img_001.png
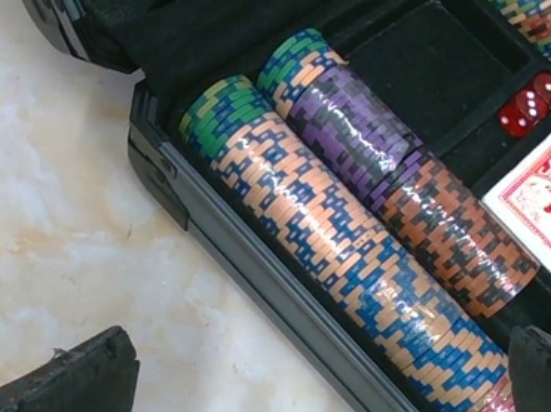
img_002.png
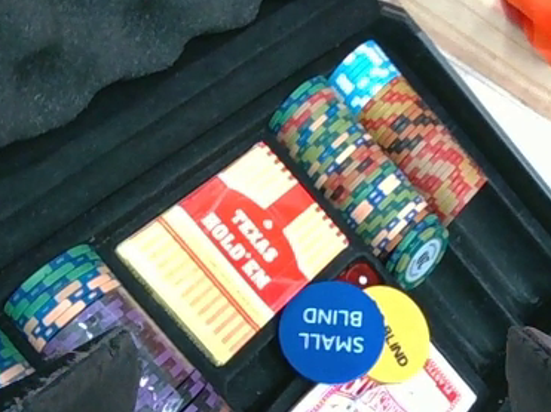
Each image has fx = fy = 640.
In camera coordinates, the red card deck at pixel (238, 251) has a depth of 287 millimetres.
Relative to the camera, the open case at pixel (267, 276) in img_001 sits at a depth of 248 millimetres.
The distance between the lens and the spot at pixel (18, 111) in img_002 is 237 millimetres.
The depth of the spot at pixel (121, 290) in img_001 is 271 millimetres.
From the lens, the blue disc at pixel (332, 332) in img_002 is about 286 millimetres away.
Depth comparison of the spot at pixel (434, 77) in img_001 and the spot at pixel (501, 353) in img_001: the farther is the spot at pixel (434, 77) in img_001.
